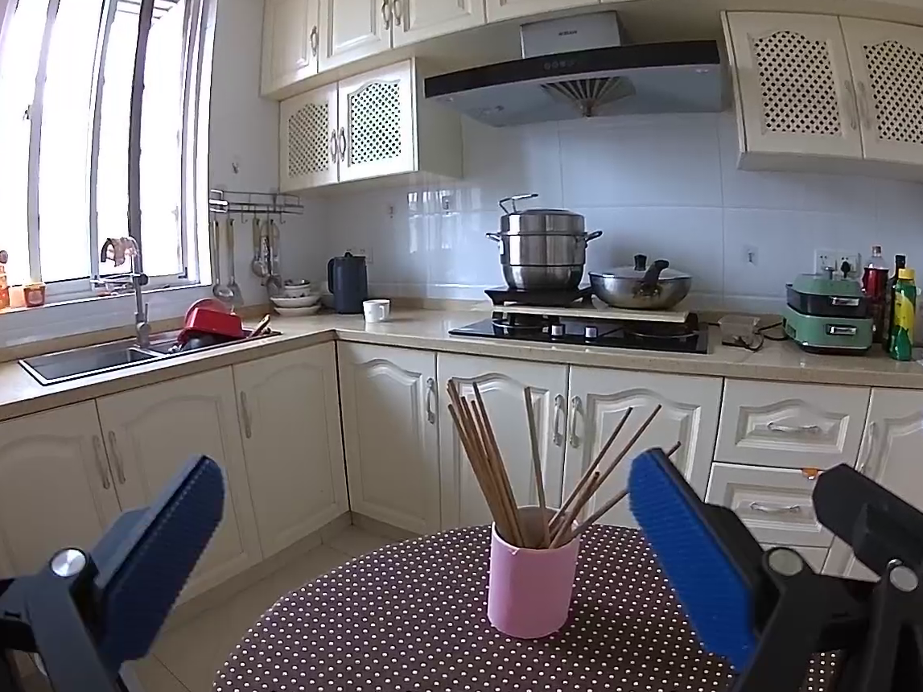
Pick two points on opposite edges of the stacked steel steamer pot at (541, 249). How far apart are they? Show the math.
Physical size ≈ 27.8 cm
Edge pixels: (496, 231), (584, 266)
Apparent size = √((584 - 496)² + (266 - 231)²) = 95 px
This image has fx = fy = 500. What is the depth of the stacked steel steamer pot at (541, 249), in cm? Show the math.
Depth = focal length × physical size / apparent size = 500 × 27.8 / 95 = 146.3 cm
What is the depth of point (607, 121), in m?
1.492
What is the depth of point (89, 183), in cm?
146.1
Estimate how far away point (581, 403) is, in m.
1.169
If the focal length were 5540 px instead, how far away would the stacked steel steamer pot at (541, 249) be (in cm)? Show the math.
Depth = focal length × physical size / apparent size = 5540 × 27.8 / 95 = 1621.2 cm
